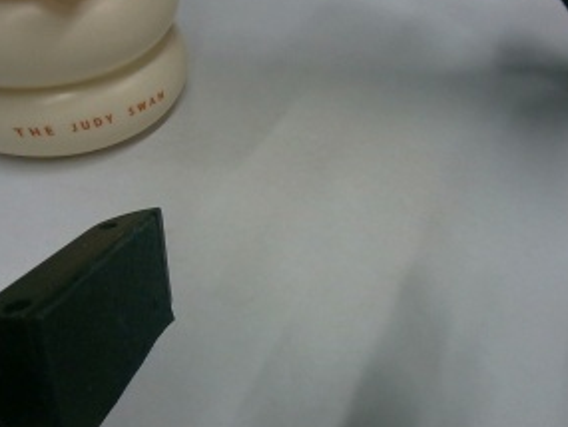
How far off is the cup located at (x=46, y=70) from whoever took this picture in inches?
5.7 inches.
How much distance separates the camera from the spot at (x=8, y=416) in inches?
2.5 inches.
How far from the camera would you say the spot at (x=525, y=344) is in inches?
5.9 inches.
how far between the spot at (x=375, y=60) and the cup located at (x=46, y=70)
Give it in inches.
6.7 inches.
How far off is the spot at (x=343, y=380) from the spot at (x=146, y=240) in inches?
3.4 inches.
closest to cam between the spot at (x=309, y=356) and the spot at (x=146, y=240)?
The spot at (x=146, y=240).
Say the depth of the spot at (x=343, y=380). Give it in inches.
5.5 inches.
